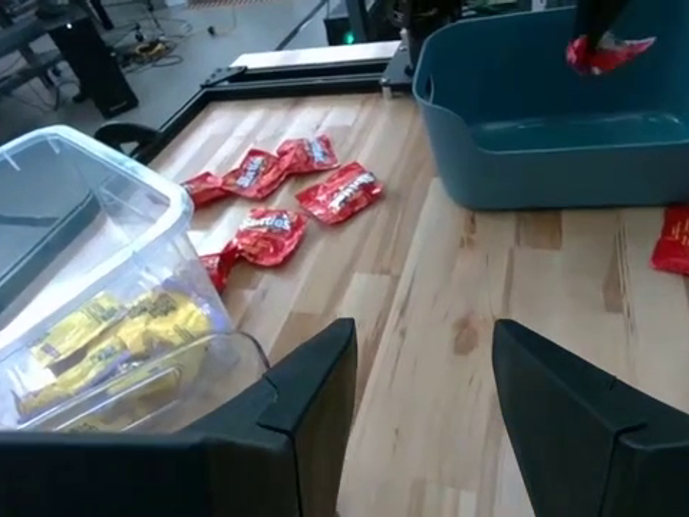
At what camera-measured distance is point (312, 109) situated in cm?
68.2

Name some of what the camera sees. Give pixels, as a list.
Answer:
- bin (600, 137)

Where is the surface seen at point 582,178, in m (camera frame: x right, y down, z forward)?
(0.200, -0.067, 0.374)

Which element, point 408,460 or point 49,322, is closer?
point 49,322

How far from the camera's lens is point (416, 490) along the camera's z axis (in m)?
0.28

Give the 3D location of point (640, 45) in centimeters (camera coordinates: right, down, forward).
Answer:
(25.1, -18.1, 37.1)

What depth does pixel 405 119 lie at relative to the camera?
60.0cm

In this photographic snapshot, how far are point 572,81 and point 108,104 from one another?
137.78 inches

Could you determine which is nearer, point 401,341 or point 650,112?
point 401,341

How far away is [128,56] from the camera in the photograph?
4.00 m

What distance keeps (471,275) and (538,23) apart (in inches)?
10.63

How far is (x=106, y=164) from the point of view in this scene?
36.1 centimetres

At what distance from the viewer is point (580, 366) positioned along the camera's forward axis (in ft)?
0.25

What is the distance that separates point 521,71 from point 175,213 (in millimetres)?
392

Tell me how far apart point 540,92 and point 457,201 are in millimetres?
171

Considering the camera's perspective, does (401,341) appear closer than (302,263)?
Yes

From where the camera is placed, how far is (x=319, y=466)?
2.74 inches

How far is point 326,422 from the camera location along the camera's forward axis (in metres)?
0.07
